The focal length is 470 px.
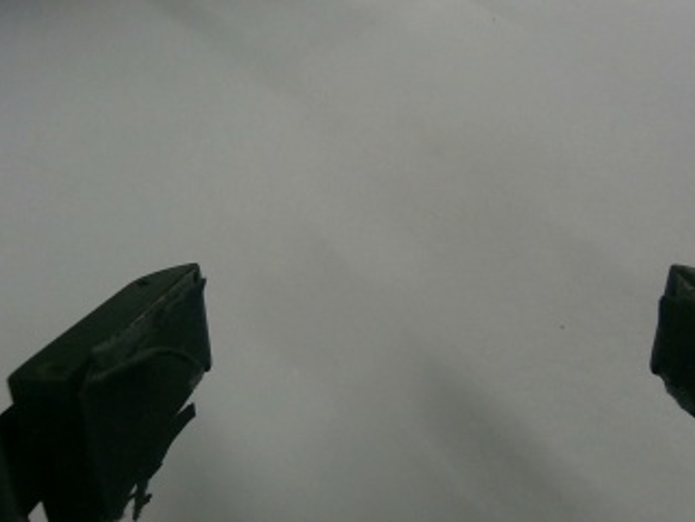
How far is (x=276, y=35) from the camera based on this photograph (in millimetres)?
249

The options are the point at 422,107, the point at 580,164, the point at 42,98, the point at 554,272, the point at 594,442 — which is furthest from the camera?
the point at 42,98

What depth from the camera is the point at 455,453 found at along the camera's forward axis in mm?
147

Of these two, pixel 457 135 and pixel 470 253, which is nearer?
pixel 470 253

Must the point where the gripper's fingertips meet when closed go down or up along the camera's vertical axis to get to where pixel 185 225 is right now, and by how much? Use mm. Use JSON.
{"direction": "up", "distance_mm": 21}

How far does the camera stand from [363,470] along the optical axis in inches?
5.83

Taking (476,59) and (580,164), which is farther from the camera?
(476,59)

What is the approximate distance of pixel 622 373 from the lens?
152 millimetres

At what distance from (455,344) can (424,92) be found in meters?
0.123

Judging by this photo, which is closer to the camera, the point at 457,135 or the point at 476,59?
the point at 457,135

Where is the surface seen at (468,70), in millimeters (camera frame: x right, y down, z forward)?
(59, -92, 224)

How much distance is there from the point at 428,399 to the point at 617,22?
21.6 centimetres

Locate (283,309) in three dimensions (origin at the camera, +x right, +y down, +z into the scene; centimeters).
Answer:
(-2.3, 1.8, 17.7)

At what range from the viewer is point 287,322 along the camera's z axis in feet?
0.571

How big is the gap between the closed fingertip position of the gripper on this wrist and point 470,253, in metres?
0.075

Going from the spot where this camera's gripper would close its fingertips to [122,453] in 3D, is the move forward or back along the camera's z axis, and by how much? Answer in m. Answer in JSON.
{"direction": "back", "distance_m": 0.044}

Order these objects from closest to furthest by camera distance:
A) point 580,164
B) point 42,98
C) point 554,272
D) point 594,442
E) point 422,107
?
point 594,442
point 554,272
point 580,164
point 422,107
point 42,98

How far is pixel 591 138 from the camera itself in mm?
199

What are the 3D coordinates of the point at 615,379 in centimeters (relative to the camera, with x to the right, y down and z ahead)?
(9.0, 4.0, 15.2)

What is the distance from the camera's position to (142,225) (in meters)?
0.201

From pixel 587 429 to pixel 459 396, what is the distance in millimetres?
42

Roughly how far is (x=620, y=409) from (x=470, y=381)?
0.161ft

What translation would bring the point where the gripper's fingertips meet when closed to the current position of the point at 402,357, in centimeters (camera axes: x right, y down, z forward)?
(0.2, 2.7, 5.2)

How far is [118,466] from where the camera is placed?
67 mm

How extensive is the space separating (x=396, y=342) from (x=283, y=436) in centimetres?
4.9

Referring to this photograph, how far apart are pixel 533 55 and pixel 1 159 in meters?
0.254

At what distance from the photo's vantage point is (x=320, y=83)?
229mm
